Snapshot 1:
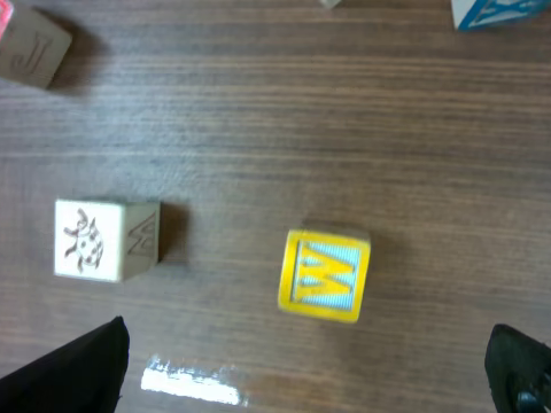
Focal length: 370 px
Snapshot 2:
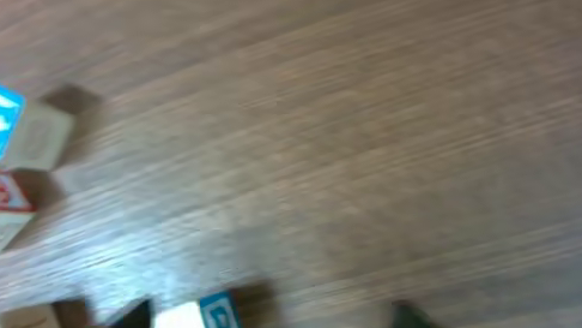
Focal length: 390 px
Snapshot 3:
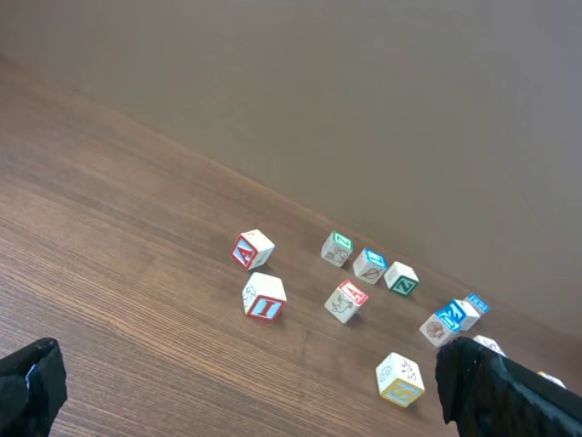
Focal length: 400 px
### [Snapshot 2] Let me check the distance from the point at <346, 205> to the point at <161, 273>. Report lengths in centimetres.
~8.5cm.

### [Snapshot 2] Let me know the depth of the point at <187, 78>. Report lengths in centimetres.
~18.0cm.

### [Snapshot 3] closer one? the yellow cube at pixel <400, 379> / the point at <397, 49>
The yellow cube at pixel <400, 379>.

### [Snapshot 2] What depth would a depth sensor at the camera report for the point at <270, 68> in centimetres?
~17.1cm.

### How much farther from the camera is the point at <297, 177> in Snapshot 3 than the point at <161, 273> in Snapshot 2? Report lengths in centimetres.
45.8cm.

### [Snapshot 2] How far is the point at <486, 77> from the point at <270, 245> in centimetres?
~10.6cm.

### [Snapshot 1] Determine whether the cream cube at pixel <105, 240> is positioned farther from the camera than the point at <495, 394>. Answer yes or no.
Yes.

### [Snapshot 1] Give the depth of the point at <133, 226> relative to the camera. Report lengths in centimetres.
~15.6cm.

